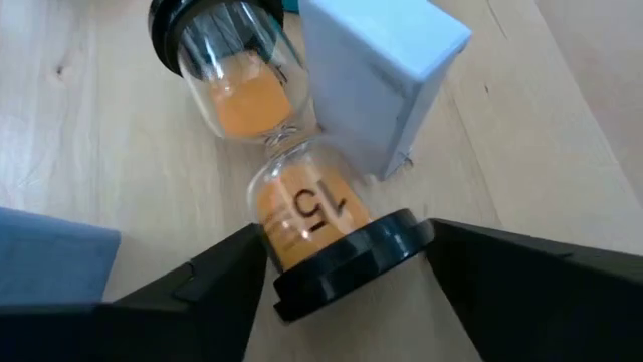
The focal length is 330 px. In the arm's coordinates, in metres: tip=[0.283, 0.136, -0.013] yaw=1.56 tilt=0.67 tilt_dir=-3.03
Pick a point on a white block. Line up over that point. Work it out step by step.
White block: at (387, 70)
Going straight down, the gripper lands at: (352, 235)
Gap right in the image: about 0.008 m
Gap up in the image: about 0.024 m
Image right, in the arm's axes = (cos(yaw), sin(yaw)) = (cos(1.56), sin(1.56)) = (0.011, 1.000)
Image up, in the arm's axes = (-sin(yaw), cos(yaw)) = (-1.000, 0.011)
Move = gap right * image right + gap up * image up = 0.008 * (0.011, 1.000) + 0.024 * (-1.000, 0.011) = (-0.024, 0.008) m
Goal = tip + move = (0.283, 0.136) + (-0.024, 0.008) = (0.259, 0.144) m
Distance to move = sqrt((-0.024)^2 + 0.008^2) = 0.025 m
Lined up before moving (within 0.02 m)? 0.025 >= 0.02, so no
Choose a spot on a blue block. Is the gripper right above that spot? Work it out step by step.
Blue block: at (50, 261)
Going straight down, the gripper lands at: (352, 235)
Gap right in the image: about -0.085 m
Gap up in the image: about -0.010 m
Image right, in the arm's axes = (cos(yaw), sin(yaw)) = (cos(1.56), sin(1.56)) = (0.011, 1.000)
Image up, in the arm's axes = (-sin(yaw), cos(yaw)) = (-1.000, 0.011)
Move = gap right * image right + gap up * image up = -0.085 * (0.011, 1.000) + (-0.010) * (-1.000, 0.011) = (0.009, -0.085) m
Goal = tip + move = (0.283, 0.136) + (0.009, -0.085) = (0.292, 0.051) m
Distance to move = sqrt(0.009^2 + (-0.085)^2) = 0.085 m
Lined up (within 0.02 m)? 0.085 >= 0.02, so no
